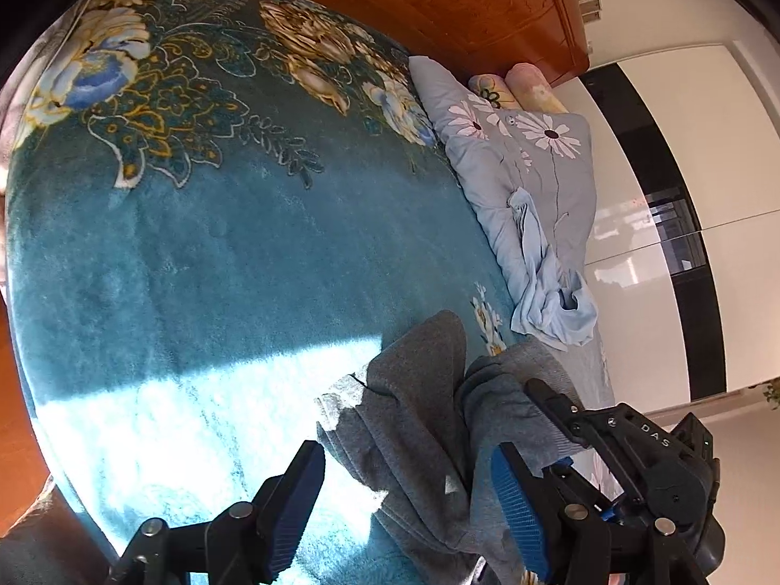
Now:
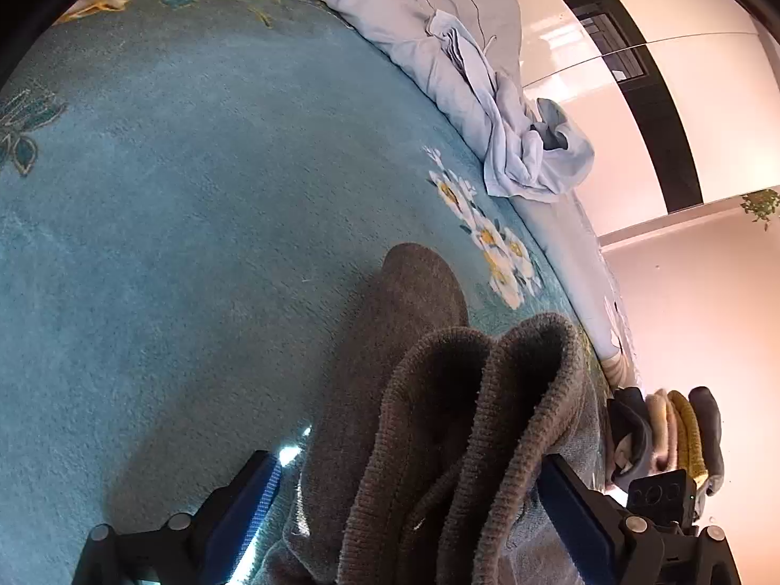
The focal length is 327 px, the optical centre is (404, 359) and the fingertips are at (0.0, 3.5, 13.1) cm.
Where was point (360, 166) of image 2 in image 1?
[435, 276]
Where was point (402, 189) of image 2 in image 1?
[451, 299]
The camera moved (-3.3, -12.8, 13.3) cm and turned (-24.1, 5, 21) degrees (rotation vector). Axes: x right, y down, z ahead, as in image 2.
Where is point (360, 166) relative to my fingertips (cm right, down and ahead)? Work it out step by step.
Same point in image 1: (435, 276)
Lens distortion: too large to triangulate
Depth ≈ 19.1 cm
Right of the camera ≈ -2.9 cm
Down from the camera ≈ -13.1 cm
Offset = (right, down, depth) - fingertips = (-2.9, -13.1, 19.1) - (0.0, 3.5, 13.1) = (-2.9, -16.6, 6.0) cm
Would the fingertips close on that exact spot? no
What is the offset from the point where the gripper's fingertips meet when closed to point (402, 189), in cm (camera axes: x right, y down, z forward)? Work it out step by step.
Same point in image 1: (451, 299)
Lens distortion: too large to triangulate
Depth ≈ 22.3 cm
Right of the camera ≈ -0.1 cm
Down from the camera ≈ -12.8 cm
Offset = (right, down, depth) - fingertips = (-0.1, -12.8, 22.3) - (0.0, 3.5, 13.1) = (-0.1, -16.3, 9.2) cm
Would the fingertips close on that exact spot? no
